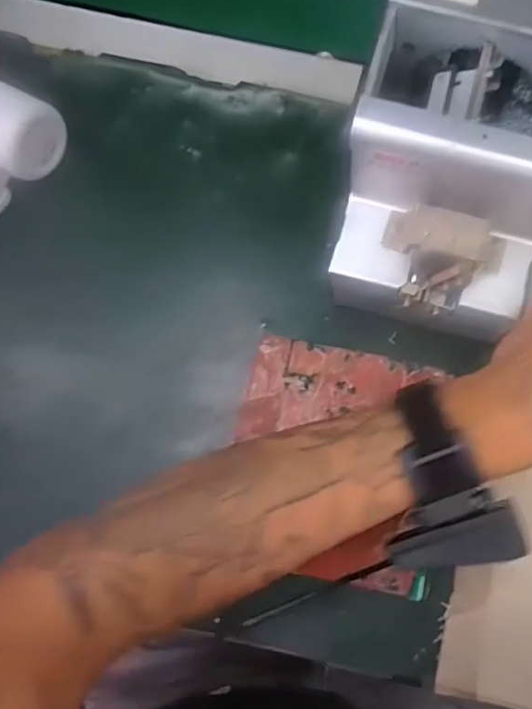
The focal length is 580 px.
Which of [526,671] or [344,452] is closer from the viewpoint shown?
[344,452]

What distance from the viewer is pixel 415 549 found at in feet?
0.95

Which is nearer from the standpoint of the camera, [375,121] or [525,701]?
[375,121]

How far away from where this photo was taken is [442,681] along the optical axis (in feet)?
1.20

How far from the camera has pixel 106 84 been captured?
478 mm

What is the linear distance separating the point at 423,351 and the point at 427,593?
167mm

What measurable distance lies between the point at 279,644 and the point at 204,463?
0.18m

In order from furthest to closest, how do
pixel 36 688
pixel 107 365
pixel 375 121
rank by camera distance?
pixel 107 365, pixel 375 121, pixel 36 688

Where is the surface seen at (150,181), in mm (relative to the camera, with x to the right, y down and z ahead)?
(-83, -134, 468)

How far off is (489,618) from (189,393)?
26.1 centimetres

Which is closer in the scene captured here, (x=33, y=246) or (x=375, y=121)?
(x=375, y=121)

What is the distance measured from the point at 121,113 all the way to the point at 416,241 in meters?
0.27

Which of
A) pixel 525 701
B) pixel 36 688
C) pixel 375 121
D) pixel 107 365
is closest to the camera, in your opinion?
pixel 36 688

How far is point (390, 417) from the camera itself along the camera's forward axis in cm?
28.5

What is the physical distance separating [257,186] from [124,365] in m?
0.17

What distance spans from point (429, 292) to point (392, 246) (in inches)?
1.40

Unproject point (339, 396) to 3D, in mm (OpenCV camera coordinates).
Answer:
(52, 28, 377)

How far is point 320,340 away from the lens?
427 mm

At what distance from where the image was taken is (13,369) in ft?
1.49

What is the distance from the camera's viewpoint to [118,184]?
470mm

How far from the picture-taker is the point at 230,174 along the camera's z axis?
0.46 meters

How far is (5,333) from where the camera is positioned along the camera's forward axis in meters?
0.46

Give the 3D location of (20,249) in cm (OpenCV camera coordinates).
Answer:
(-17.4, -7.8, 46.9)
